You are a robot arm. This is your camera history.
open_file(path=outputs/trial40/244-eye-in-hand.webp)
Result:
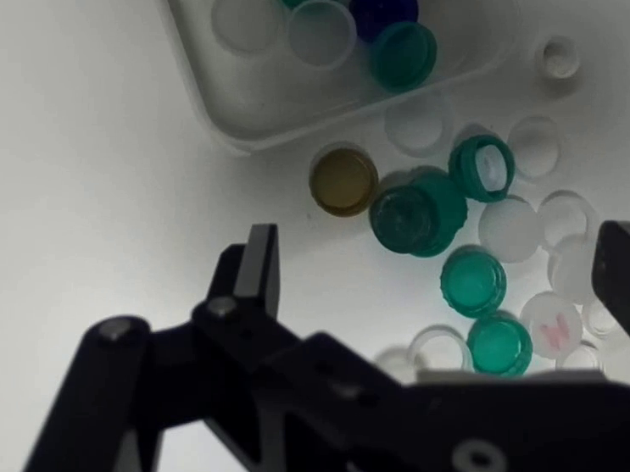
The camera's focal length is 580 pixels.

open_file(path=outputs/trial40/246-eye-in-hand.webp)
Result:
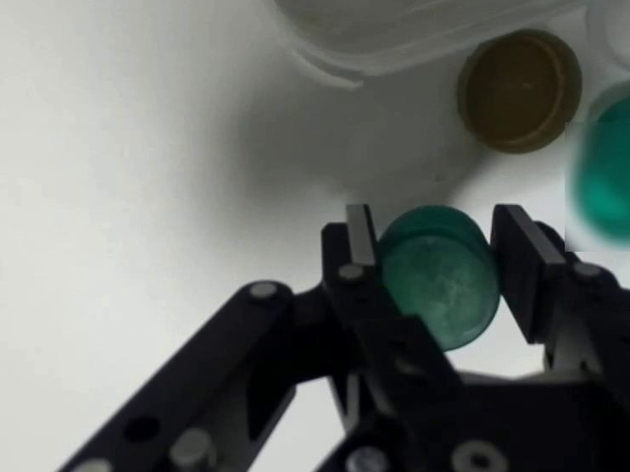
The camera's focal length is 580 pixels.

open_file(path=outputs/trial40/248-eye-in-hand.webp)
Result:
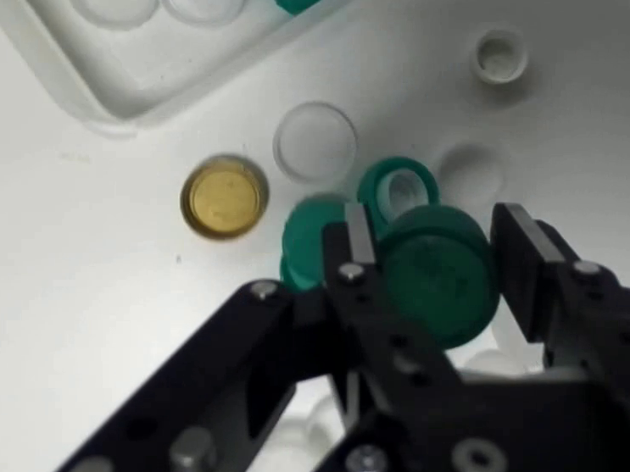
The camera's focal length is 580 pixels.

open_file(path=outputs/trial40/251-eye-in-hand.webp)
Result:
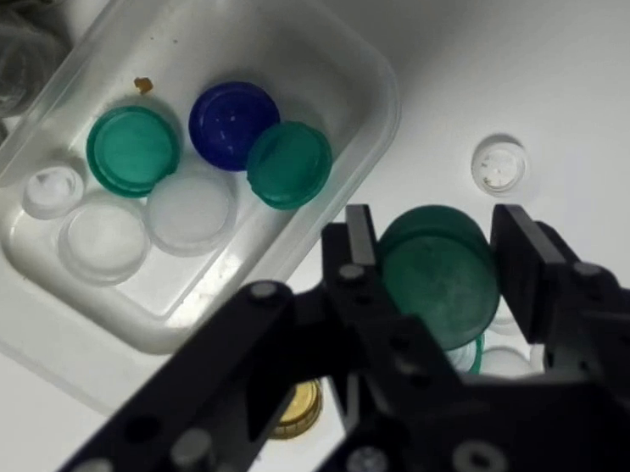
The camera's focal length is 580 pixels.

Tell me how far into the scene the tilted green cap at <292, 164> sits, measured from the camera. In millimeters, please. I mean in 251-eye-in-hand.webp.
It's about 261 mm away.
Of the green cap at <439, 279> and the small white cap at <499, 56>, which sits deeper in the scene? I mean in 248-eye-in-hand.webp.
The small white cap is the more distant one.
